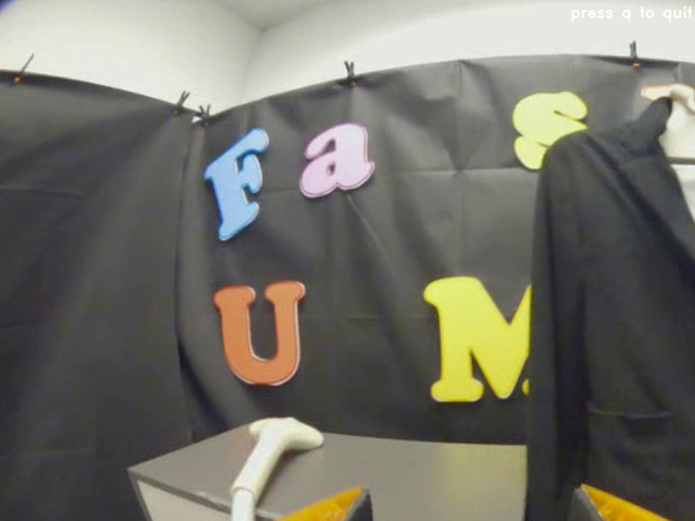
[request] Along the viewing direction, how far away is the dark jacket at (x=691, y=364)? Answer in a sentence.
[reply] Its depth is about 300 millimeters.
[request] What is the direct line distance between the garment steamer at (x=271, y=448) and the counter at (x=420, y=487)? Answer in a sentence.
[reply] I get 209 millimeters.
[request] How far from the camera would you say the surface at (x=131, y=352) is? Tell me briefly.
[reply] Maybe 1066 millimeters.
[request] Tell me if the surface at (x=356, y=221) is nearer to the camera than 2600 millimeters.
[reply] yes
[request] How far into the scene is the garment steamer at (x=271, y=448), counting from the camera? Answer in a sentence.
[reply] It's 511 millimeters away.
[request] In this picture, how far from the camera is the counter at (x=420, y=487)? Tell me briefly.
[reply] Around 434 millimeters.
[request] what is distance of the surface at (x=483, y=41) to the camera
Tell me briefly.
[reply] Roughly 1074 millimeters from the viewpoint.
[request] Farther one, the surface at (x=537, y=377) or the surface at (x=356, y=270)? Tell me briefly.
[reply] Farther: the surface at (x=356, y=270)
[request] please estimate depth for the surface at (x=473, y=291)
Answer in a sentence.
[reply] It's about 894 millimeters away.
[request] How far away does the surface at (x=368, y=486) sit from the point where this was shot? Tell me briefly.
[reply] About 449 millimeters.
